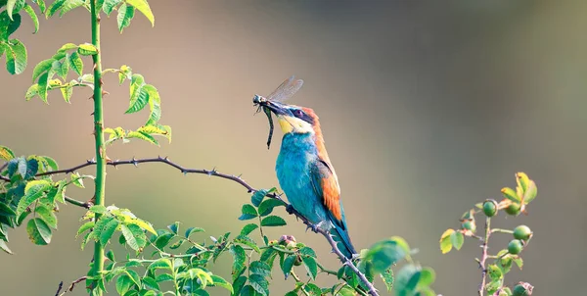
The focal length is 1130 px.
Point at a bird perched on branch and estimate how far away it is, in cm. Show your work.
Pixel: (306, 165)
Edges: (277, 88), (347, 257)
Apparent size = √((347 - 277)² + (257 - 88)²) = 183 px
True size ≈ 24.2 cm
Distance = focal length × true size / apparent size = 1130 × 24.2 / 183 = 149.4 cm
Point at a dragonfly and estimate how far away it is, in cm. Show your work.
Pixel: (277, 97)
Edges: (267, 148), (293, 75)
Apparent size = √((293 - 267)² + (148 - 75)²) = 77 px
True size ≈ 10.2 cm
Distance = focal length × true size / apparent size = 1130 × 10.2 / 77 = 149.7 cm
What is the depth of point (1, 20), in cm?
113.3
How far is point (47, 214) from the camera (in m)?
1.16
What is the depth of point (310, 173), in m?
1.50
